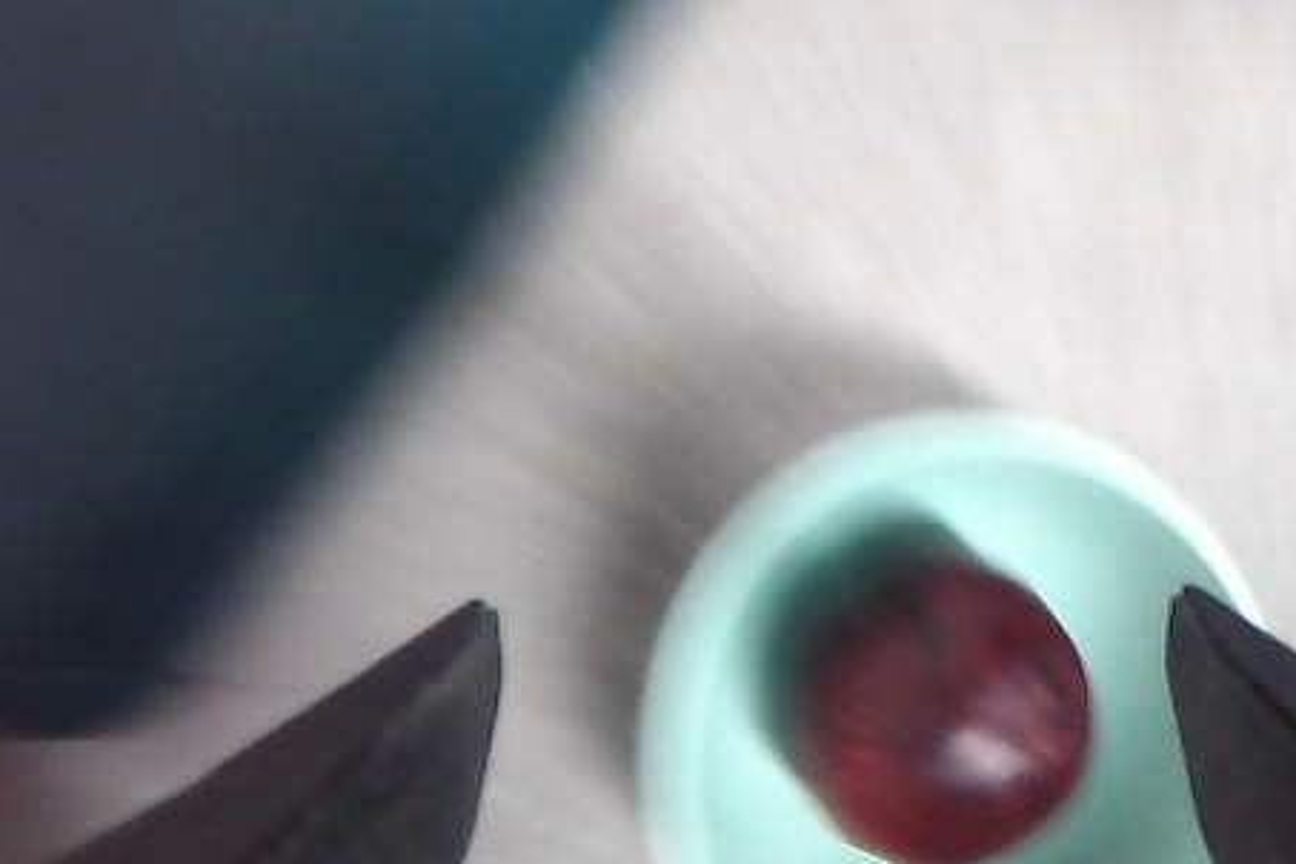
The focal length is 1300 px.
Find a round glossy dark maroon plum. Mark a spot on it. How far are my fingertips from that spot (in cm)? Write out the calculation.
Where the fingertips would meet: at (850, 631), depth ≈ 12.3 cm
Round glossy dark maroon plum: at (942, 696), depth ≈ 23.9 cm
Ahead = object depth - fingertip depth = 23.9 - 12.3 = 11.6 cm
Right of the fingertips ≈ 1.8 cm
Down from the fingertips ≈ 4.0 cm
Total distance = √(ahead² + right² + down²) = √(11.6² + 1.8² + 4.0²) = 12.4 cm
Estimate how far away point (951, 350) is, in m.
0.31
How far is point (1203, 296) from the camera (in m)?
0.32
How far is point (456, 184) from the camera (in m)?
0.29
